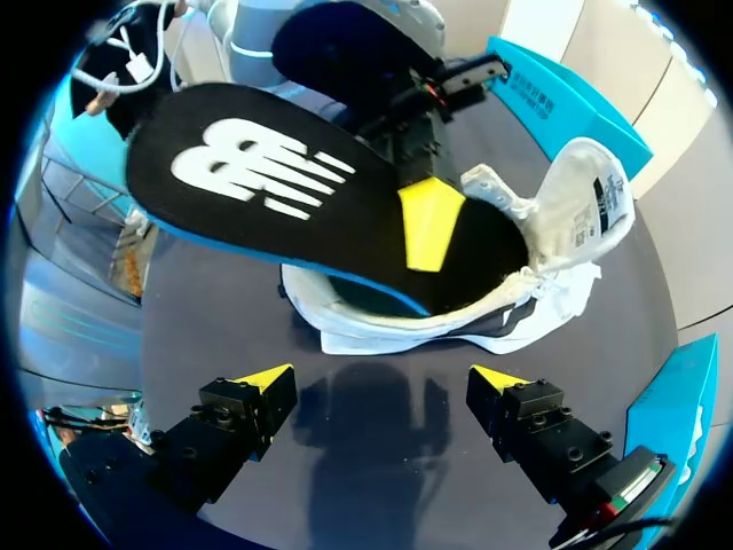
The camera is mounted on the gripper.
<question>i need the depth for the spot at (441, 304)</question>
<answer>11.9 cm</answer>
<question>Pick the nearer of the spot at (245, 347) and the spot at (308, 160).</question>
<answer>the spot at (308, 160)</answer>
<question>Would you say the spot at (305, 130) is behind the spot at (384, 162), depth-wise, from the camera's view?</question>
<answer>no</answer>
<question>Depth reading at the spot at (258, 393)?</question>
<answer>7.0 cm</answer>
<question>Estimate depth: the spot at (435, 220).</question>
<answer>9.7 cm</answer>
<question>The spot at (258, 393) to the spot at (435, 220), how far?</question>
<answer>9.6 cm</answer>
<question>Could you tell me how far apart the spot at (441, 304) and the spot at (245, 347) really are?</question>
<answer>18.3 cm</answer>
